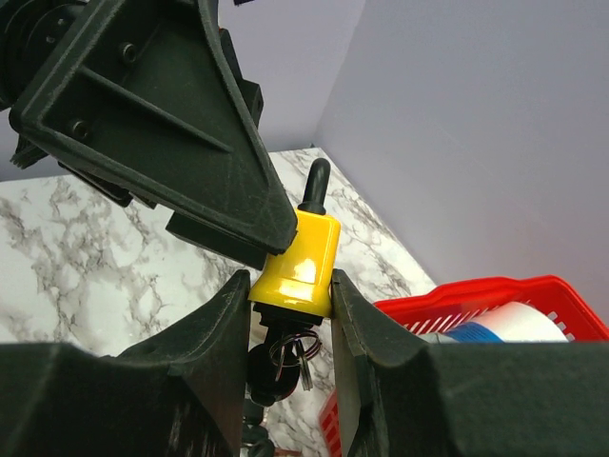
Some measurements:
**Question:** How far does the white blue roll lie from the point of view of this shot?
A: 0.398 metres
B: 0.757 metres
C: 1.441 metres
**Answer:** A

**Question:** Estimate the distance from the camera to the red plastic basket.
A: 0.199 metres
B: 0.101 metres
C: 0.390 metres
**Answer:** C

